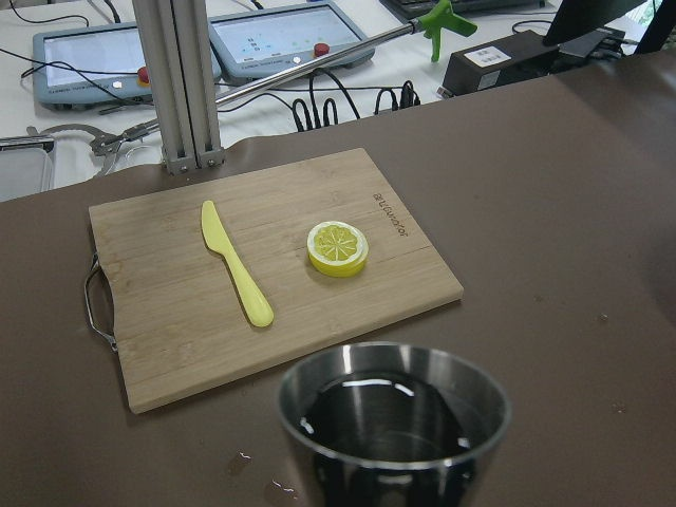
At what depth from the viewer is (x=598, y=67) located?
85.8 cm

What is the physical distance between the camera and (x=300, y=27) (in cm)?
99.2

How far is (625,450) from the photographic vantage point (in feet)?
1.411

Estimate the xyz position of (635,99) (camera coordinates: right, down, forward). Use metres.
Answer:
(0.486, -0.256, 0.801)

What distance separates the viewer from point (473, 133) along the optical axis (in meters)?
0.699

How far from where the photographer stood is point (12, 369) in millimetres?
422

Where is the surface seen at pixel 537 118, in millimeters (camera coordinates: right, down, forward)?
(298, -207, 738)

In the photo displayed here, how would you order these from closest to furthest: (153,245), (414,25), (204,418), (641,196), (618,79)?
(204,418), (153,245), (641,196), (618,79), (414,25)

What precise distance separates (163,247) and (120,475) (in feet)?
0.705

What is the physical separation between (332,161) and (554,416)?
0.370 metres

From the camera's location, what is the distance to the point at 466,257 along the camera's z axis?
0.553 meters

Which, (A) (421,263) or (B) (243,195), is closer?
(A) (421,263)

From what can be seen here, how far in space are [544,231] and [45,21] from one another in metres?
1.011

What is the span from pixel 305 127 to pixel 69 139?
36.6 centimetres

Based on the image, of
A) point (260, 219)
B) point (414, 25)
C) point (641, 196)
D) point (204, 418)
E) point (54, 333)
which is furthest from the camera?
point (414, 25)

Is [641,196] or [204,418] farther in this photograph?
[641,196]

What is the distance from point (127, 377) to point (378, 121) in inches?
18.42

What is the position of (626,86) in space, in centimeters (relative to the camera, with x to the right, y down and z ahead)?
(48.8, -28.8, 82.8)

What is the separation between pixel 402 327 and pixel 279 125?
471 mm

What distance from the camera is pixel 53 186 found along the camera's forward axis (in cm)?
68.7

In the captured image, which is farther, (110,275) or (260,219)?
(260,219)

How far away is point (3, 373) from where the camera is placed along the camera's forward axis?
1.374 feet

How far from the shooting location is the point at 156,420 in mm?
408
